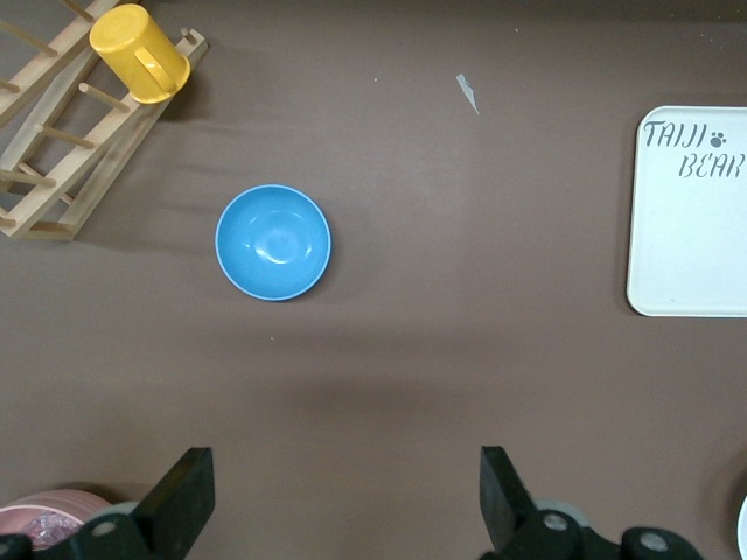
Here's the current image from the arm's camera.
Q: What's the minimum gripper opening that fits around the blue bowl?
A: Around 137 mm
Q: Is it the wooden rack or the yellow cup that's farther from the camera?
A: The wooden rack
